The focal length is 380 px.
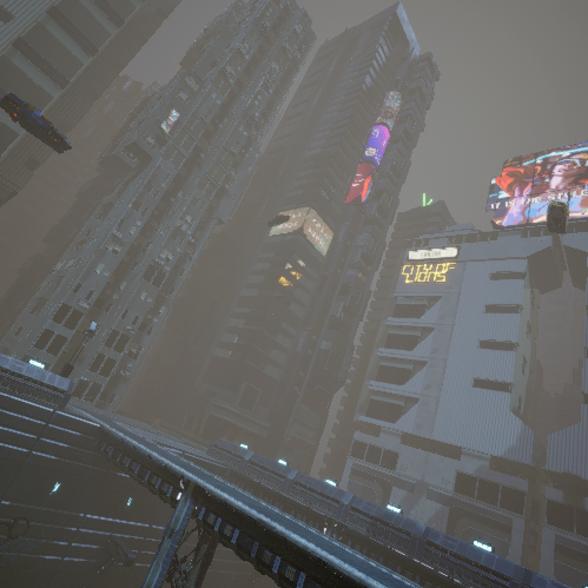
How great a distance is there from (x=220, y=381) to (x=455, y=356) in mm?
36604

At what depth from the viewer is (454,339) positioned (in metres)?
59.0

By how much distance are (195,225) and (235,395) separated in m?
26.1

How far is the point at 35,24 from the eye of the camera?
132 feet

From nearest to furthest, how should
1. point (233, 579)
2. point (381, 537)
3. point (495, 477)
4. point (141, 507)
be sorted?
point (381, 537)
point (141, 507)
point (233, 579)
point (495, 477)

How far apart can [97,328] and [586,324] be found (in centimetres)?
6128

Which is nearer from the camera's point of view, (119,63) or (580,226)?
(119,63)

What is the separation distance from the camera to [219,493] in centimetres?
1924

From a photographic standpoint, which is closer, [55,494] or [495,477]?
[55,494]

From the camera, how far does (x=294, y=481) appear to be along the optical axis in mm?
33756

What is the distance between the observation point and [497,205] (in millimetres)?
66730

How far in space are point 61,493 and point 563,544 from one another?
48390 mm

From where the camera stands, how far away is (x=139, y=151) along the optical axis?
48.6 m

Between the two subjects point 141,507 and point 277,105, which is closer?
point 141,507

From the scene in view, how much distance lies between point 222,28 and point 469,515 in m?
85.7

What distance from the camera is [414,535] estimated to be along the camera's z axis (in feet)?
85.7

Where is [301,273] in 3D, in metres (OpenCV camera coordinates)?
(1.28, -3.80, 69.67)

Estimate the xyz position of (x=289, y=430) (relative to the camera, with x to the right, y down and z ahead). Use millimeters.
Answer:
(-794, 22164, 62051)

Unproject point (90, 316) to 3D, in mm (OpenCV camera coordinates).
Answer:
(-23418, 2507, 43395)

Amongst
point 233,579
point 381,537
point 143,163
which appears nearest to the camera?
point 381,537

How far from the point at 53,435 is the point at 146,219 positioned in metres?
27.5

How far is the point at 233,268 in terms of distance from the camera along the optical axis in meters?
70.8

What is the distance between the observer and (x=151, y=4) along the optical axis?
52.7m
